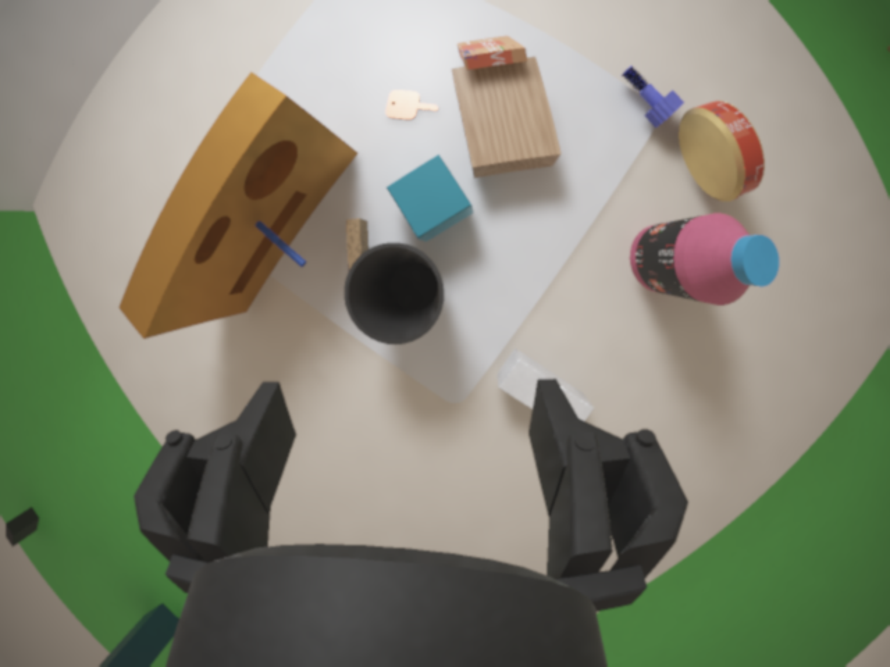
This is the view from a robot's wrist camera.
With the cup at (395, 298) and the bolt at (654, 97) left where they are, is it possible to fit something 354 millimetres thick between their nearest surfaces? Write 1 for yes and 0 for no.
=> 0
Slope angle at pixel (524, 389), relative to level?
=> 0 deg
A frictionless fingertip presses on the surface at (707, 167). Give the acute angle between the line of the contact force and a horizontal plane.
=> 0 deg
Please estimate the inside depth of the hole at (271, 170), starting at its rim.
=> 19 millimetres
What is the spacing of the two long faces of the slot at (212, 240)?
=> 21 millimetres
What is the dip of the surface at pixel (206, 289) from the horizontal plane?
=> 90 deg
